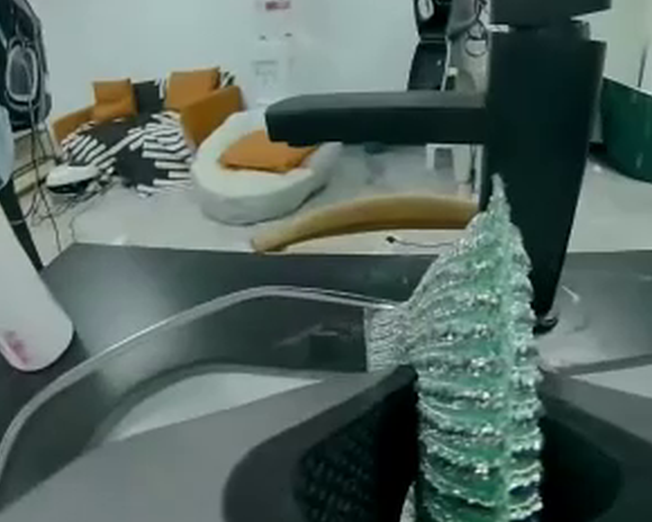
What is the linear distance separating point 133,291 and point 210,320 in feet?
0.251

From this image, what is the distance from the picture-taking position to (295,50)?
218.0 cm

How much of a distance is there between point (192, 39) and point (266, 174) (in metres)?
1.696

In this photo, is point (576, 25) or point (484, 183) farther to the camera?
point (484, 183)

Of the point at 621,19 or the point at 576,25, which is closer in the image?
the point at 576,25

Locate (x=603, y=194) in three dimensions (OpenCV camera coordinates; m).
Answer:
(1.704, -0.373, 1.612)

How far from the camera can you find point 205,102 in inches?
94.26

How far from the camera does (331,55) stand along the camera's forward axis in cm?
227.6

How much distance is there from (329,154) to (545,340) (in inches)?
74.66

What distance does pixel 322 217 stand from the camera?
1.506ft

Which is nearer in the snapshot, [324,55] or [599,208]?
[599,208]

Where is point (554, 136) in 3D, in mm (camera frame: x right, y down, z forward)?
(88, -49, 107)

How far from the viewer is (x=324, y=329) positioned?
8.20 inches

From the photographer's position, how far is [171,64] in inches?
105.44

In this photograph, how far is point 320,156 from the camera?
188.9 centimetres

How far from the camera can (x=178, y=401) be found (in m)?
0.191

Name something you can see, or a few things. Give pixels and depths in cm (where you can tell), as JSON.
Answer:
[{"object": "black faucet", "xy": [542, 124], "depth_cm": 10.7}, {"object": "scrubber", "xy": [477, 451]}]

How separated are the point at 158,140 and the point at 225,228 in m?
1.060
